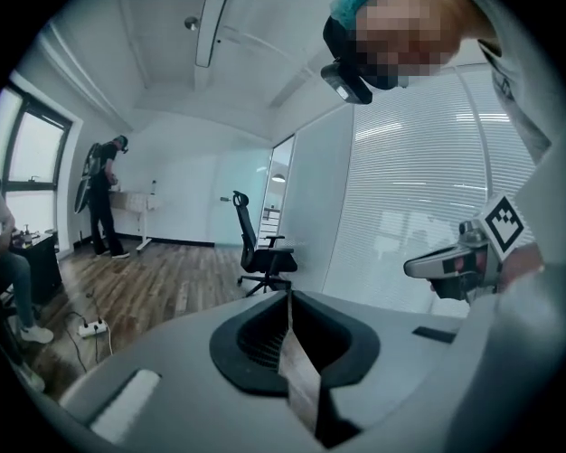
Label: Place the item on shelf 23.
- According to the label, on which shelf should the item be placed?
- The item should be placed on shelf 23.
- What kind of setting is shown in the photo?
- The setting is an indoor office-like room with a wood-look floor and white walls.
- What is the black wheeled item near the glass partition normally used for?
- Sitting at a desk.
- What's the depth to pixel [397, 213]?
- Looks like 0.79m.
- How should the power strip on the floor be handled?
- Keep it dry and avoid pulling its cords.
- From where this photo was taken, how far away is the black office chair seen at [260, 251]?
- Somewhere near 1.68m.
